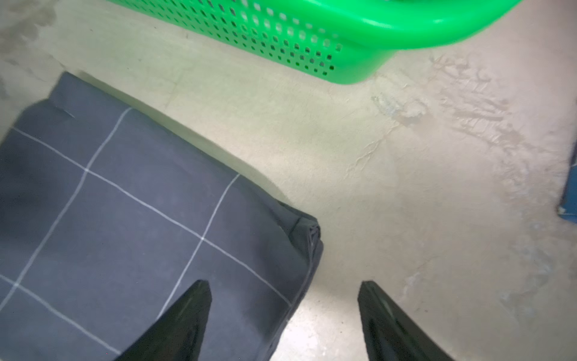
For alignment with the basket at column 329, row 25, would you move the gripper left or right?
right
Estimate how much forward motion is left before the fingertips come level with the basket at column 329, row 25.
3.5 centimeters
